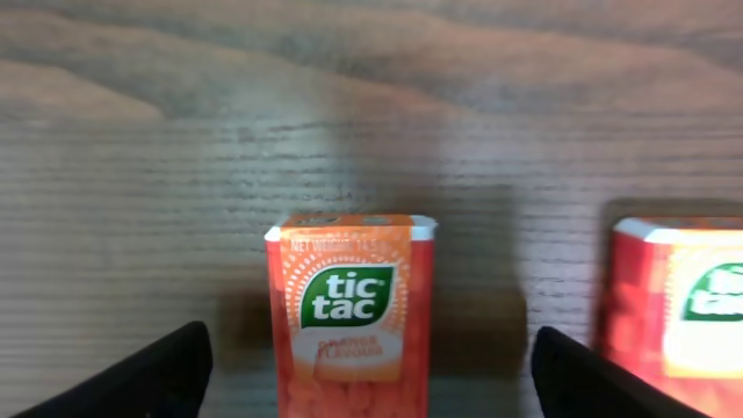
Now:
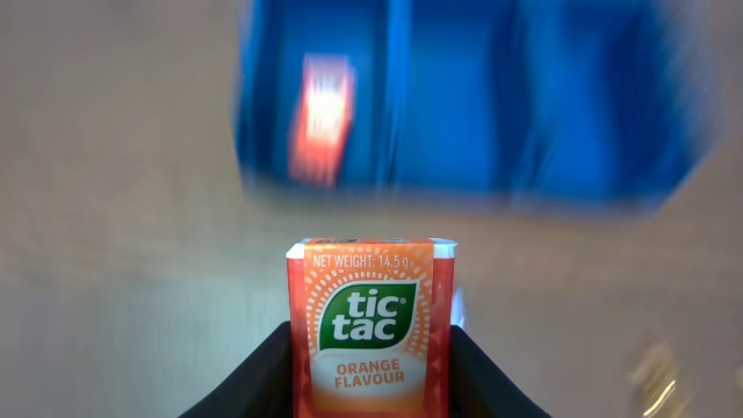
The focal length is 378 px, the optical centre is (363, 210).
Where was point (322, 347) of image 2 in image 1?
moved
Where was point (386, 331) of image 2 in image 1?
moved
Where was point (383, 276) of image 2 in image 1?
moved
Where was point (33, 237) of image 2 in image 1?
[171, 29]
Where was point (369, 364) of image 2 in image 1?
moved
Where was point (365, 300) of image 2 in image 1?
moved
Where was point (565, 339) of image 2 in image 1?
out of view
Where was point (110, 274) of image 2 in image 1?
[414, 129]
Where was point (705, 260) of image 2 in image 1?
out of view
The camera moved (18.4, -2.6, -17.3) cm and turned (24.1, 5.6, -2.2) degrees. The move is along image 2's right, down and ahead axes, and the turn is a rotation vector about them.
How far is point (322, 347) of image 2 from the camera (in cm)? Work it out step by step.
Match in image 1: it moved, so can't triangulate
Estimated depth ≈ 7.5 cm
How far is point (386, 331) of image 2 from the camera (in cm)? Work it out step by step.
Match in image 1: it moved, so can't triangulate
Estimated depth ≈ 7.5 cm
